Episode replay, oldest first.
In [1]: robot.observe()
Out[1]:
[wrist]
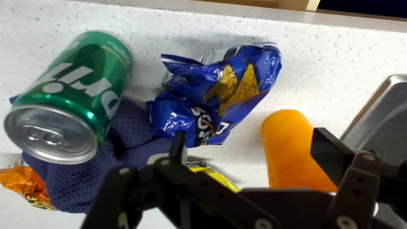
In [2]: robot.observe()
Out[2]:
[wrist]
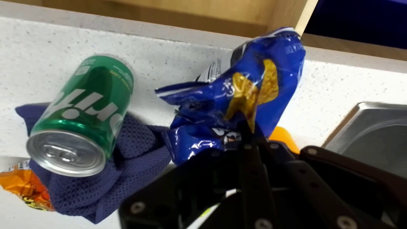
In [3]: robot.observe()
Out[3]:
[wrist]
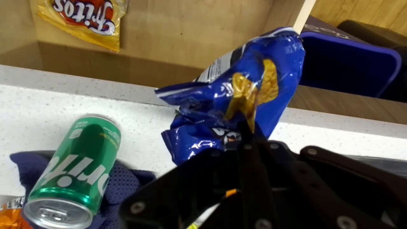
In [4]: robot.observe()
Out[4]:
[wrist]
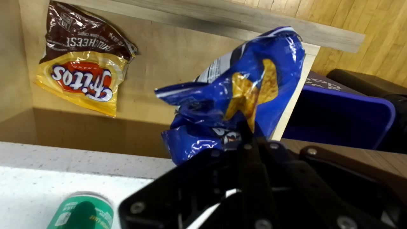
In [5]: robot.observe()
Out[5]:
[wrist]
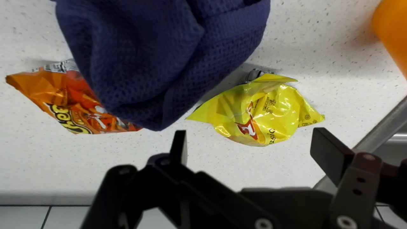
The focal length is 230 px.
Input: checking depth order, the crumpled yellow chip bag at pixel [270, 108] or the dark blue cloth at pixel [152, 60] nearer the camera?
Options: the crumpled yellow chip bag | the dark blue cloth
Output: the dark blue cloth
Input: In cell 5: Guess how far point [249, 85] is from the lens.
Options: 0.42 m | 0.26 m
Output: 0.26 m
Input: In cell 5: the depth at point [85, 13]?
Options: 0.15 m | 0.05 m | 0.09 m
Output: 0.15 m
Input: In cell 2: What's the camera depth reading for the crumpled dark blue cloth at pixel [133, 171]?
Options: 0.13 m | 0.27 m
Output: 0.27 m
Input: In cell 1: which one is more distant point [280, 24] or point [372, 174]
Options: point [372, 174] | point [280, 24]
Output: point [280, 24]
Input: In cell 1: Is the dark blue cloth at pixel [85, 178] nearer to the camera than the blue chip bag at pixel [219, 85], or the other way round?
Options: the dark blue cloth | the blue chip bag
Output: the blue chip bag
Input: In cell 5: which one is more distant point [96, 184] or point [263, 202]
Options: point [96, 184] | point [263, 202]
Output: point [96, 184]
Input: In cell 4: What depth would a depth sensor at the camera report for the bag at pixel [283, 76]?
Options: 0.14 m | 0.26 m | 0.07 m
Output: 0.14 m
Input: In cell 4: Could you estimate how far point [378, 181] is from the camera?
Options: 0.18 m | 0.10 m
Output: 0.10 m
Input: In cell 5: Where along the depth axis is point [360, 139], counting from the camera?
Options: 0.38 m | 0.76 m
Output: 0.38 m
